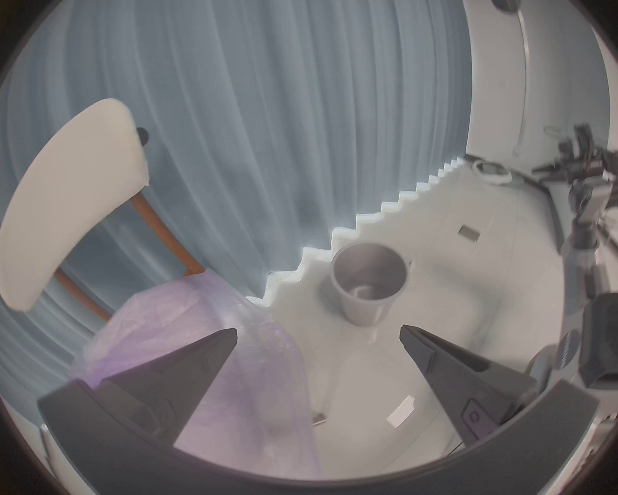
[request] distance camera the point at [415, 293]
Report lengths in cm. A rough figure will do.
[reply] around 61 centimeters
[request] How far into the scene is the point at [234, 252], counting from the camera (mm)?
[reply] around 562 millimeters
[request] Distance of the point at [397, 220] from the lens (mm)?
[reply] around 933 millimeters
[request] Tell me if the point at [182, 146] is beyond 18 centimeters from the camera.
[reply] yes
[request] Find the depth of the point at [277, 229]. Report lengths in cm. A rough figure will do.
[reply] around 61 centimeters
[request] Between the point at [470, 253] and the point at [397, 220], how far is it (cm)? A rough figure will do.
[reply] around 43 centimeters
